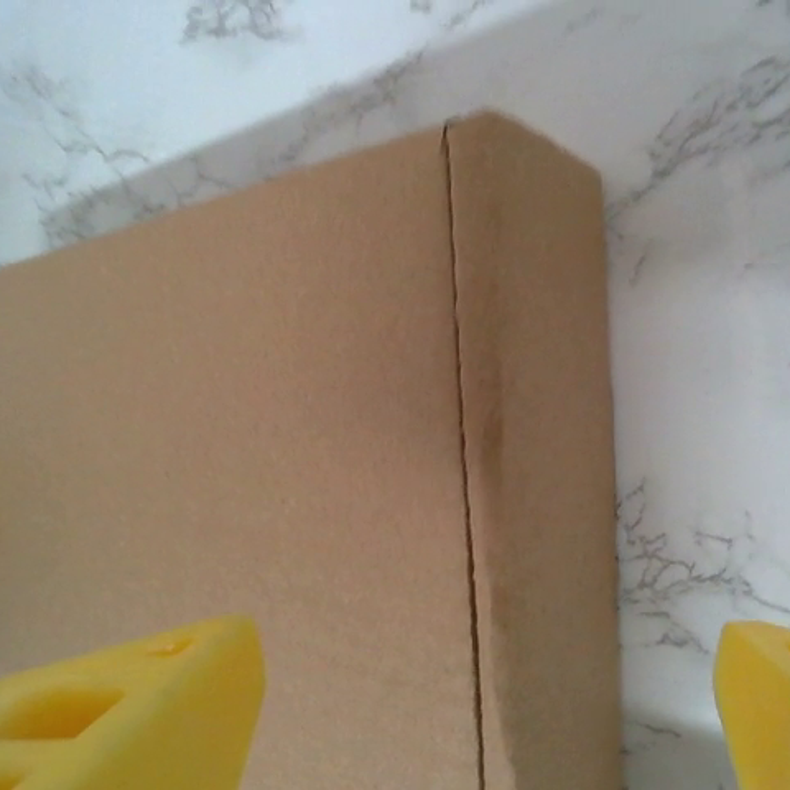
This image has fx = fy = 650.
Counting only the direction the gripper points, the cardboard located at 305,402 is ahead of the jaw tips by 5.7cm.
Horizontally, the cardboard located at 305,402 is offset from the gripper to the left.
